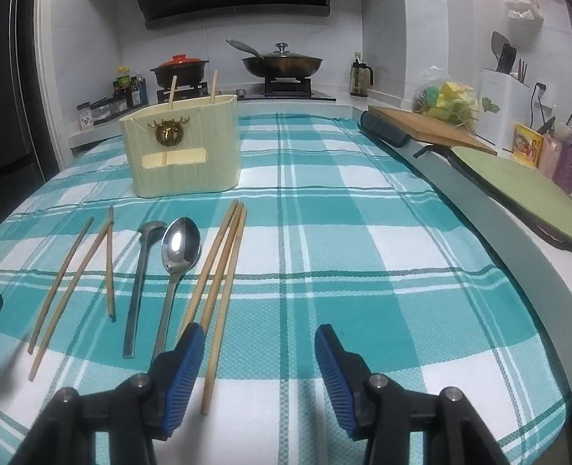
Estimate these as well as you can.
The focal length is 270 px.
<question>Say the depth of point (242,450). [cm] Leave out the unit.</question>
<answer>10.6</answer>
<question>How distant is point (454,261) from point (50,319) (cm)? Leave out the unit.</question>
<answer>40.7</answer>
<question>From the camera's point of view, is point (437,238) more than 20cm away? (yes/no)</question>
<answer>Yes.</answer>
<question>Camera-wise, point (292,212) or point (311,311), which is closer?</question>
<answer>point (311,311)</answer>
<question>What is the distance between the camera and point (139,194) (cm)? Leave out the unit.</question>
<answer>34.8</answer>
